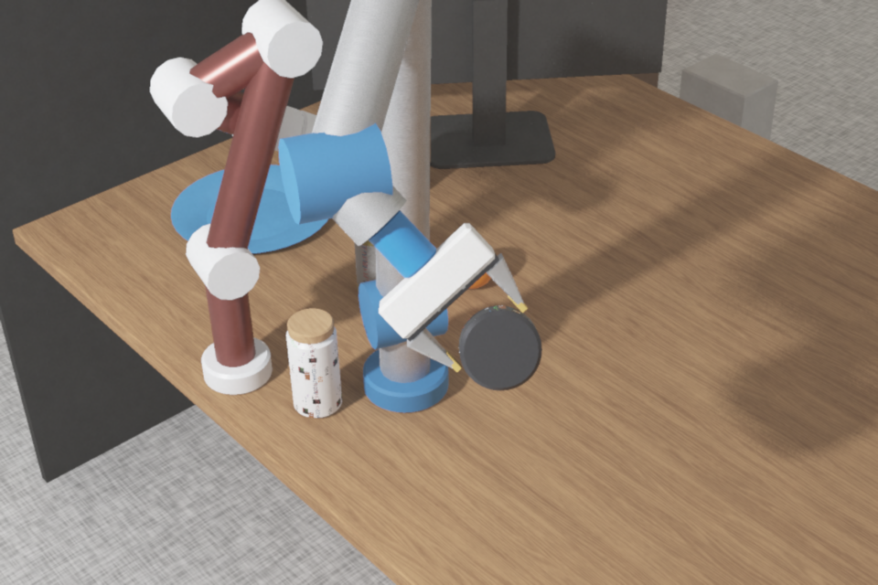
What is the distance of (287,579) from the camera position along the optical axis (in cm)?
246.6

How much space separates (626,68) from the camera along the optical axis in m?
2.334

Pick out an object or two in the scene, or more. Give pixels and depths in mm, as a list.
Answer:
- can [500,347]: 1417 mm

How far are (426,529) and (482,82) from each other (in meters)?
0.899

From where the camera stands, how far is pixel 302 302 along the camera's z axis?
2.045 m

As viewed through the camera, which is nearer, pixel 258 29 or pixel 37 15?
pixel 258 29

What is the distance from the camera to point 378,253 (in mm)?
1725

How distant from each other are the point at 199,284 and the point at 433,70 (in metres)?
0.553

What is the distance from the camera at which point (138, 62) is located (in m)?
2.377

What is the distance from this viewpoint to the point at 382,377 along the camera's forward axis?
1851 mm

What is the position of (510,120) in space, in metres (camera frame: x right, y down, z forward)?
(0.127, -0.305, 2.444)

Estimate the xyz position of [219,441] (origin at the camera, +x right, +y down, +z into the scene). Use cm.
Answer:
(-44.0, 29.7, 276.0)

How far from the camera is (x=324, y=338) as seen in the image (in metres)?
1.762

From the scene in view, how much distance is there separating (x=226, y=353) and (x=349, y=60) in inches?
23.37

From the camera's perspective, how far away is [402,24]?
1419 millimetres

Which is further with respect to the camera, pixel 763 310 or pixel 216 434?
pixel 216 434

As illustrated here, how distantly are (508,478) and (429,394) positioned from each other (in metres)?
0.169

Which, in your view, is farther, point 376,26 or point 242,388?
point 242,388
